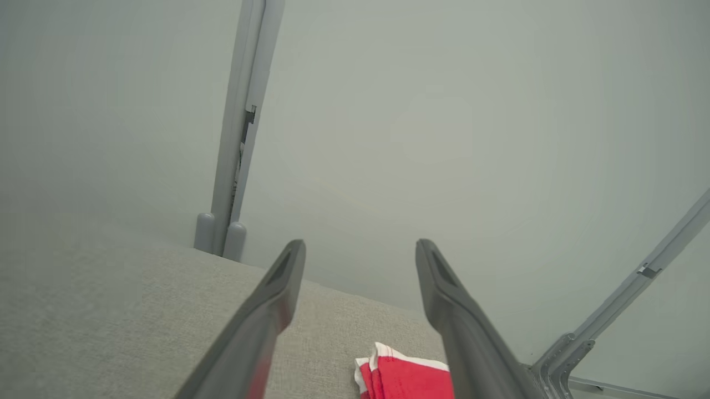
The surface at (381, 257) is at a depth of 659 mm.
Comparing the surface at (601, 257) and the surface at (633, 28), the more distant object is the surface at (601, 257).
The camera sees the surface at (85, 172) at a depth of 572 mm.
From the lens, the surface at (219, 166) is about 573 mm away.
The scene depth at the surface at (278, 147) is 554 mm.
